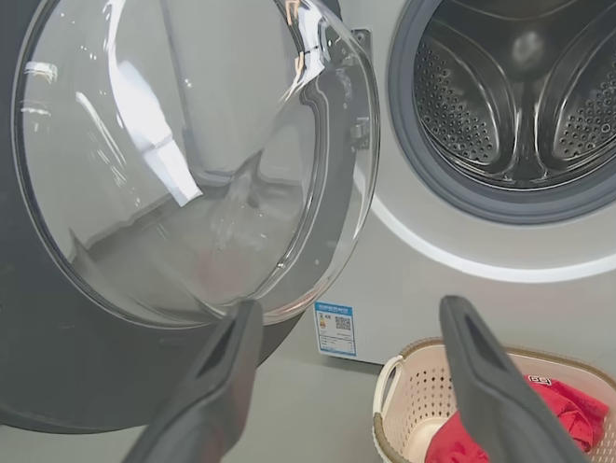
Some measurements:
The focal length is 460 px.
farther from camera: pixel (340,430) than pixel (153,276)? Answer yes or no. yes
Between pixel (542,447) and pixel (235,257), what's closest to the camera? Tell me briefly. Pixel (542,447), by the look of it.
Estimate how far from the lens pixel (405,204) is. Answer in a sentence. Pixel (405,204) sits about 60.0 centimetres away.
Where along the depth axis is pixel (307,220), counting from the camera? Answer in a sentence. It's about 44.5 centimetres away.
